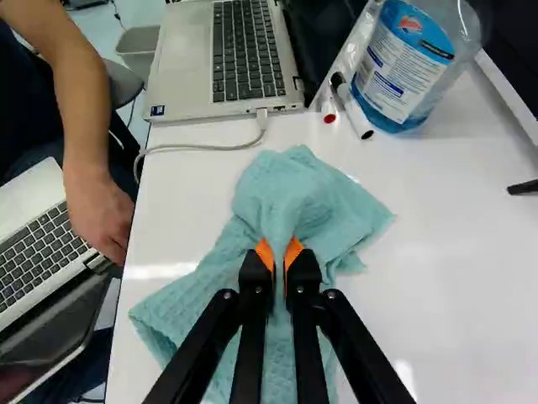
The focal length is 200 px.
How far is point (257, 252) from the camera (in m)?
0.142
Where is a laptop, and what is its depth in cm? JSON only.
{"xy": [53, 264], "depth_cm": 33.5}
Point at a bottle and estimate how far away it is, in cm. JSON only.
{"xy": [424, 41], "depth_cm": 18.0}
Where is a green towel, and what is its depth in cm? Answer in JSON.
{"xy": [290, 194], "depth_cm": 17.1}
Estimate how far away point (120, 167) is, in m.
0.482
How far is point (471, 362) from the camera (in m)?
0.171
